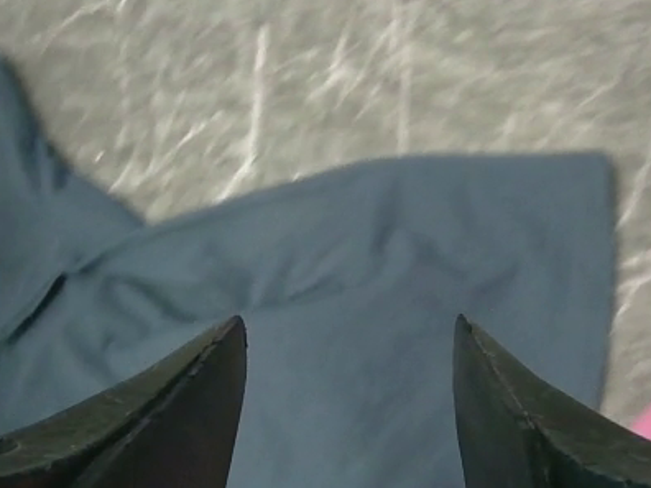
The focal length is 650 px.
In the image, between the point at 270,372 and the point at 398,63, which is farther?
the point at 270,372

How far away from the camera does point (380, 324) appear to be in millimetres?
382

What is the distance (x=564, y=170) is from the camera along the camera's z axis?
33.3 cm

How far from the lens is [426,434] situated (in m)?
0.36

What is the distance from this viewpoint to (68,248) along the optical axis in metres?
0.52

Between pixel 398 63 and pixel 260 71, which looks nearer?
pixel 398 63

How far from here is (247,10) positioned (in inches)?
17.62

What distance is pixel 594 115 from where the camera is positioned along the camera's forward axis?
32.8 cm

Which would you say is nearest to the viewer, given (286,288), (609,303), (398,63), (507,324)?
(609,303)

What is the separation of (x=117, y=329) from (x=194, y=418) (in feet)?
1.33

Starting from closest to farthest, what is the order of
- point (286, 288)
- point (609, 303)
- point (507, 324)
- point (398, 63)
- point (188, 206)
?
point (609, 303) → point (507, 324) → point (398, 63) → point (286, 288) → point (188, 206)

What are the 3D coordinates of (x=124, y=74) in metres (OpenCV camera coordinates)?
(-0.152, -0.129, 0.504)

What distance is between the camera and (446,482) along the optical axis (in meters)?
0.36

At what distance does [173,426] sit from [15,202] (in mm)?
505

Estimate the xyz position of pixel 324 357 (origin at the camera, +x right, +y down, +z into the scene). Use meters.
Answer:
(0.000, 0.070, 0.400)

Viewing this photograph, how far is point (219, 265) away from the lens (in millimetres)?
445

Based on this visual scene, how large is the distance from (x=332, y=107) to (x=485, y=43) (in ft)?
0.33

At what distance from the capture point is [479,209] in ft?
1.17

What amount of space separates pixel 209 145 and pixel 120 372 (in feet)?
0.59

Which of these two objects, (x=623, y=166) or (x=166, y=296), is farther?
(x=166, y=296)

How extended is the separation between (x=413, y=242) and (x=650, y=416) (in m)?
0.15

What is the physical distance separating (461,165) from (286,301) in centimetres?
14.1

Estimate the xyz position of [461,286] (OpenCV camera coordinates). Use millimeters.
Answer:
(76, 24, 359)
